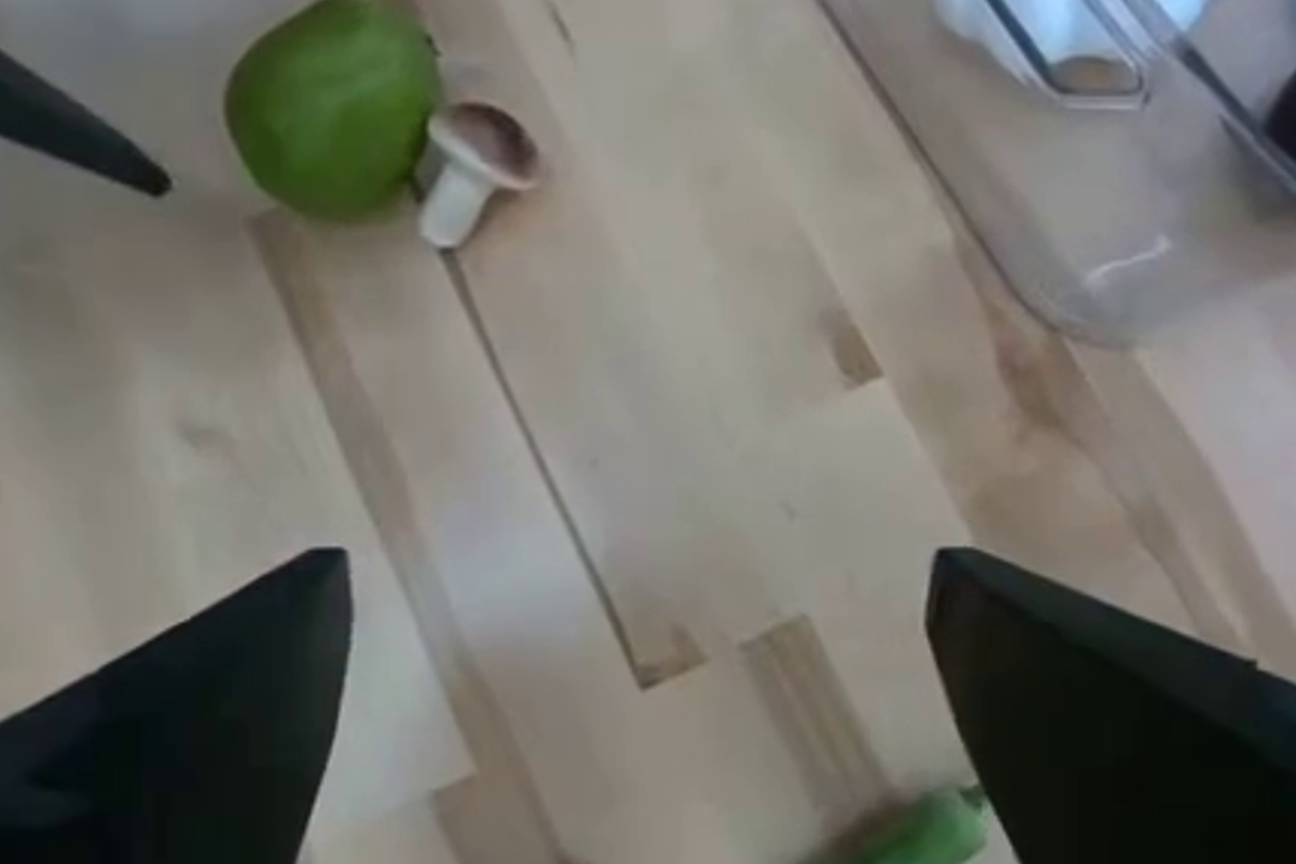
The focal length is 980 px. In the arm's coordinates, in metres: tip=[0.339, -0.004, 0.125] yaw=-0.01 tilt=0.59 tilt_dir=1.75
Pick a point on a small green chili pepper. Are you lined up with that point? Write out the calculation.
Small green chili pepper: at (916, 853)
Where the gripper would land: (682, 631)
Error right in the picture ~ 0.049 m
Error up in the picture ~ -0.049 m
Picture right, in the arm's axes = (cos(yaw), sin(yaw)) = (cos(-0.01), sin(-0.01)) = (1.000, -0.010)
Picture up, in the arm's axes = (-sin(yaw), cos(yaw)) = (0.010, 1.000)
Move = error right * picture right + error up * picture up = 0.049 * (1.000, -0.010) + (-0.049) * (0.010, 1.000) = (0.049, -0.049) m
Goal = tip + move = (0.339, -0.004) + (0.049, -0.049) = (0.388, -0.053) m
Distance to move = sqrt(0.049**2 + (-0.049)**2) = 0.069 m
Lined up (within 0.02 m)? 0.069 >= 0.02, so no
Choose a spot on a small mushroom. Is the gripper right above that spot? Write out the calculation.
Small mushroom: at (487, 149)
Where the gripper would land: (682, 631)
Error right in the picture ~ -0.045 m
Error up in the picture ~ 0.114 m
Picture right, in the arm's axes = (cos(yaw), sin(yaw)) = (cos(-0.01), sin(-0.01)) = (1.000, -0.010)
Picture up, in the arm's axes = (-sin(yaw), cos(yaw)) = (0.010, 1.000)
Move = error right * picture right + error up * picture up = -0.045 * (1.000, -0.010) + 0.114 * (0.010, 1.000) = (-0.044, 0.114) m
Goal = tip + move = (0.339, -0.004) + (-0.044, 0.114) = (0.295, 0.110) m
Distance to move = sqrt((-0.044)**2 + 0.114**2) = 0.122 m
Lined up (within 0.02 m)? 0.122 >= 0.02, so no
